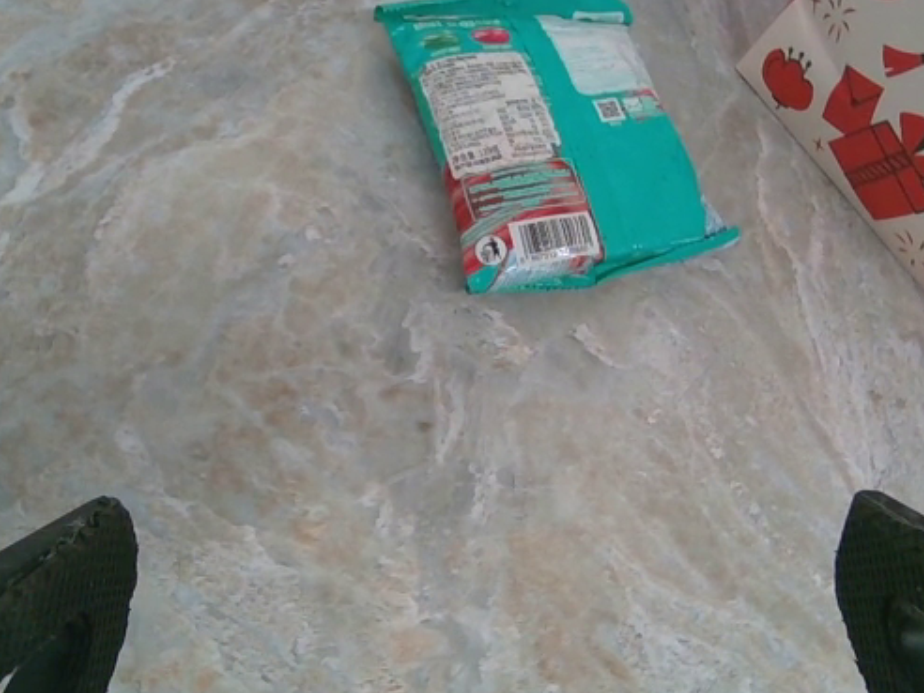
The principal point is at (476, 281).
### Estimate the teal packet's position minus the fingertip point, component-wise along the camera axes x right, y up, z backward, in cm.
(3.3, 8.5, -21.0)

